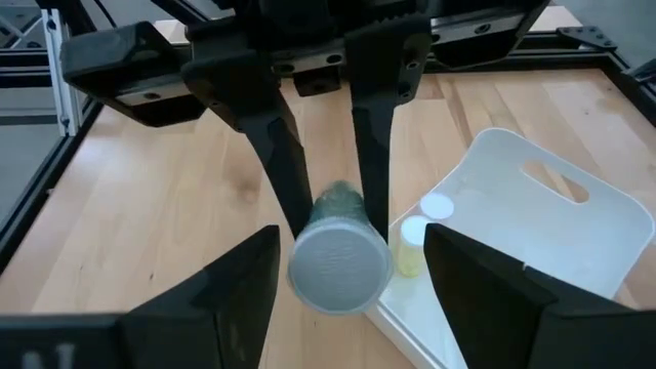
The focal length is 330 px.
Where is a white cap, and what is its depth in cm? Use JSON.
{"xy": [338, 263], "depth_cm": 8.9}
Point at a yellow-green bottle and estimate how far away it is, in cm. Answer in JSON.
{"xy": [411, 251], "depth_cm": 26.1}
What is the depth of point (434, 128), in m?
0.415
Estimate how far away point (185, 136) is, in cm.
41.5
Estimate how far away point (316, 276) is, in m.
0.091
